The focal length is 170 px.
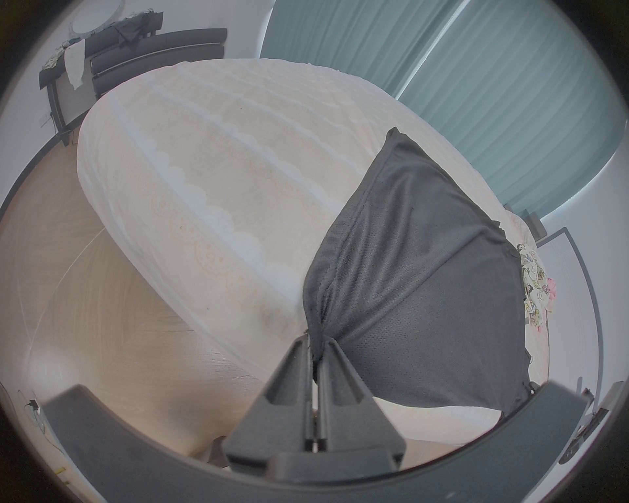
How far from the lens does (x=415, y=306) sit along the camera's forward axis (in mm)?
123

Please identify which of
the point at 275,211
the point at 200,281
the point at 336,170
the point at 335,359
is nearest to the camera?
the point at 335,359

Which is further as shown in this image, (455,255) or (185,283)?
(455,255)

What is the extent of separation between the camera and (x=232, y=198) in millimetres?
111

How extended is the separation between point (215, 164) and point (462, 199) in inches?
14.47

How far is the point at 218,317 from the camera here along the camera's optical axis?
3.59 inches

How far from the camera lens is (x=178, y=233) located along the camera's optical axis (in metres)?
0.093

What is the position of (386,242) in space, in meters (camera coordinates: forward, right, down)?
(0.140, 0.063, -0.008)

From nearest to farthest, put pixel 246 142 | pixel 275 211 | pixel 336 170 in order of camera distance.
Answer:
pixel 275 211 → pixel 246 142 → pixel 336 170

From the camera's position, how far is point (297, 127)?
18.2cm

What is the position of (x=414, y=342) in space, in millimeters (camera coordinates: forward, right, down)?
(111, 78, 71)

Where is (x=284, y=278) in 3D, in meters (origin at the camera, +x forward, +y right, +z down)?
(0.102, -0.018, 0.017)

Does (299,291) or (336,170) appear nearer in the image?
(299,291)

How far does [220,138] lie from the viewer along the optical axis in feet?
0.429

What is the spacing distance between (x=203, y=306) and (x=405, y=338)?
14.3 cm

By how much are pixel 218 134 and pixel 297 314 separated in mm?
177

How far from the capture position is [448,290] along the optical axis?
0.142 m

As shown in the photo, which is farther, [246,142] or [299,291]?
[246,142]

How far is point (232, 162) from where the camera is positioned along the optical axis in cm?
12.4

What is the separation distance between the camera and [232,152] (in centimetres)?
12.9

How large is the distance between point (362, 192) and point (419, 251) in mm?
79

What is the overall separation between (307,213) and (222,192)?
0.212 feet

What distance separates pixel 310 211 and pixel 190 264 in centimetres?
9.2
